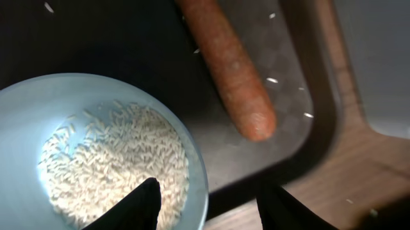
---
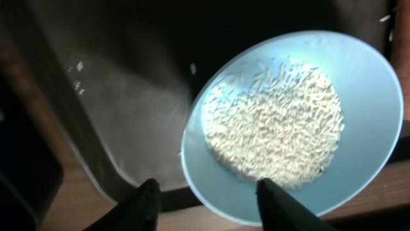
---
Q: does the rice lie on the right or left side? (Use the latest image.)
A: Right
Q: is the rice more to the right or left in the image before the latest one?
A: Left
